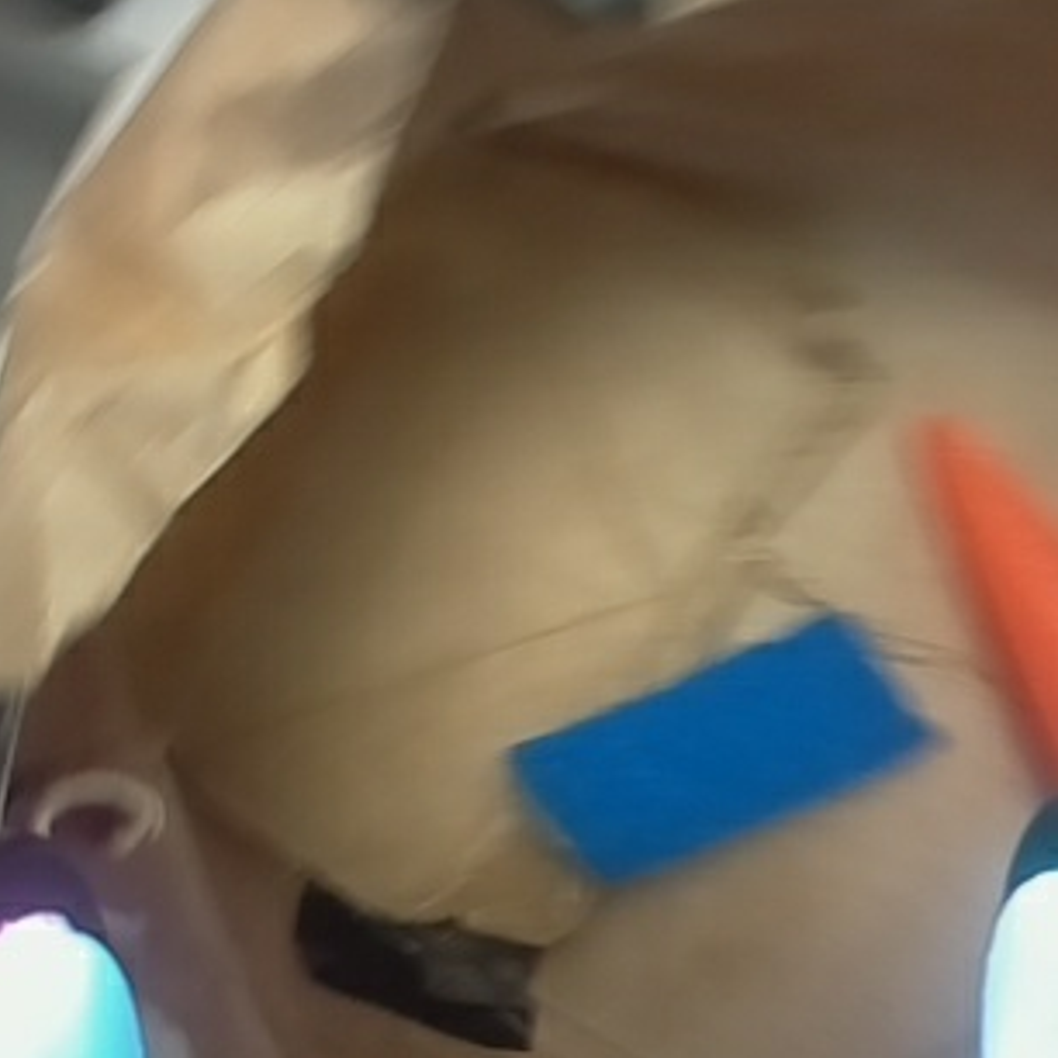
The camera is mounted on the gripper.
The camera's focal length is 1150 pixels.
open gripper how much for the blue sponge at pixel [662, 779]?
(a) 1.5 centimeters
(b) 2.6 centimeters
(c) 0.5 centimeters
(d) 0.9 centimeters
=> (b)
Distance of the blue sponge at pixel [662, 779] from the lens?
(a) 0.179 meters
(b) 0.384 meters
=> (a)
